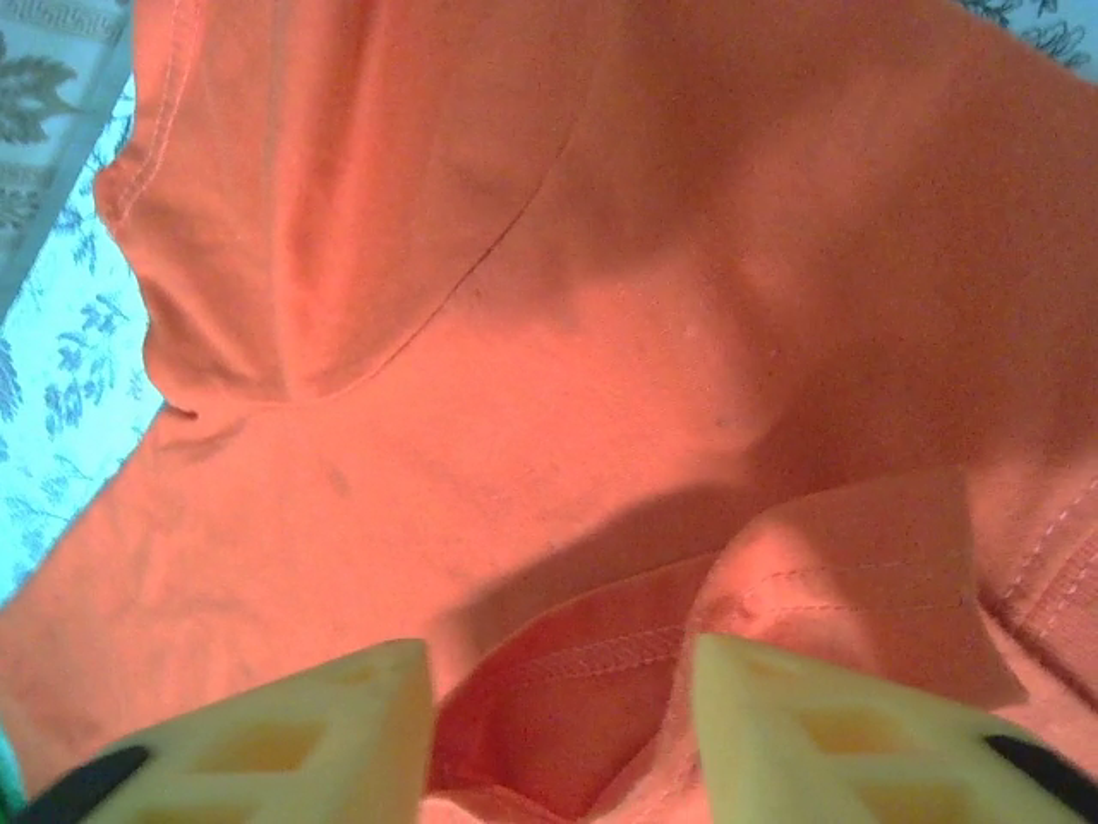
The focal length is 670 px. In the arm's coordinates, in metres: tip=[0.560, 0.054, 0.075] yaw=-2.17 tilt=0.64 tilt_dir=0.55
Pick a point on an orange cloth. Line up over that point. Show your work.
Orange cloth: pixel (585, 330)
Spot straight below the gripper: (695, 551)
Gap right in the picture ≈ -0.026 m
Gap up in the picture ≈ 0.043 m
Picture right, in the arm's axes = (cos(yaw), sin(yaw)) = (cos(-2.17), sin(-2.17)) = (-0.564, -0.826)
Picture up, in the arm's axes = (-sin(yaw), cos(yaw)) = (0.826, -0.564)
Move = gap right × picture right + gap up × picture up = -0.026 × (-0.564, -0.826) + 0.043 × (0.826, -0.564) = (0.050, -0.003) m
New position = tip + move = (0.560, 0.054) + (0.050, -0.003) = (0.610, 0.051) m
Length of the move = √(0.050² + (-0.003)²) = 0.050 m
Lined up before moving (within 0.02 m)? 0.050 ≥ 0.02, so no
